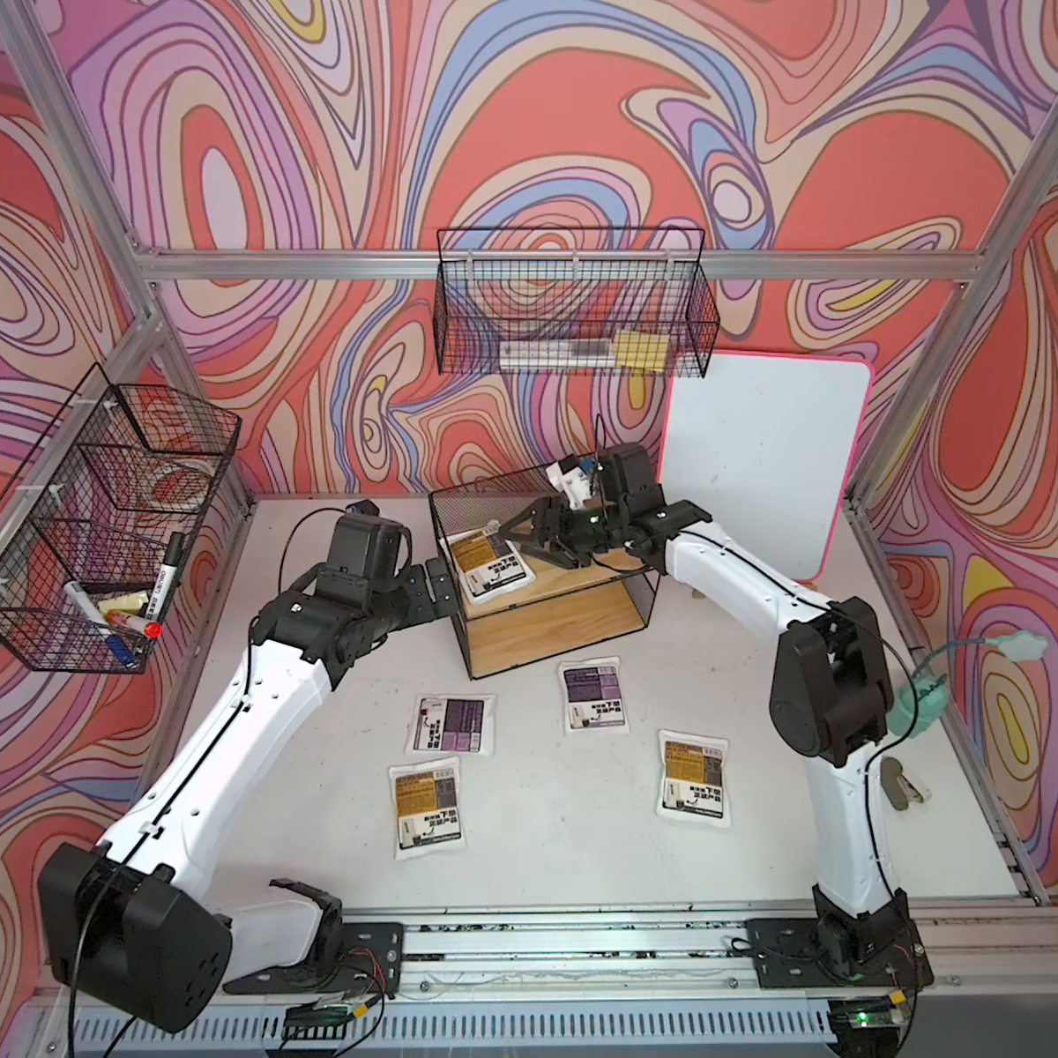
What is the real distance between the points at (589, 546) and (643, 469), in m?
0.124
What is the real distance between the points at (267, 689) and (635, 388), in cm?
82.3
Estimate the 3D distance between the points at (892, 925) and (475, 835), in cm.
47.4
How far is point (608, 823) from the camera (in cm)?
85.0
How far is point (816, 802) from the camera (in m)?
0.632
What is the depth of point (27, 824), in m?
0.730
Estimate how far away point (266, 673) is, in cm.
49.6
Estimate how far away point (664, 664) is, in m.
1.003
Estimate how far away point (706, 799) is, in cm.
86.0
